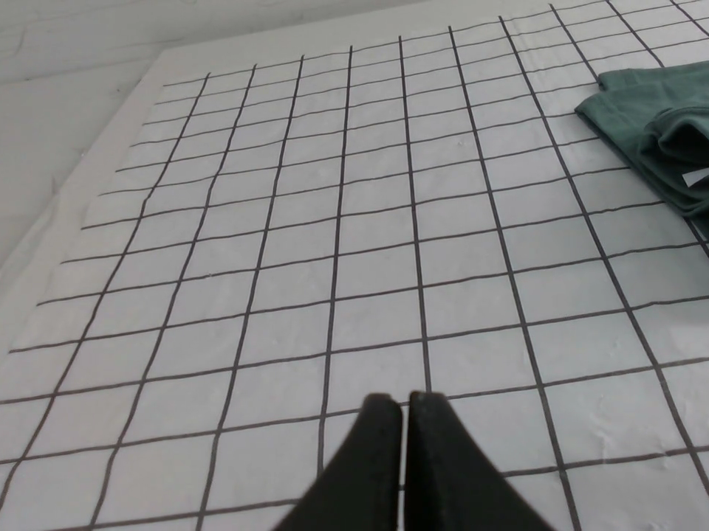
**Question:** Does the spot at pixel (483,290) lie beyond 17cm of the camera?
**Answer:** yes

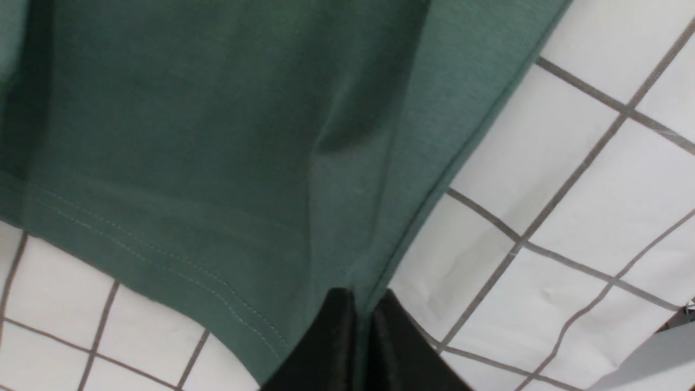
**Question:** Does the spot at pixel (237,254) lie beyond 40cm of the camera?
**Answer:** no

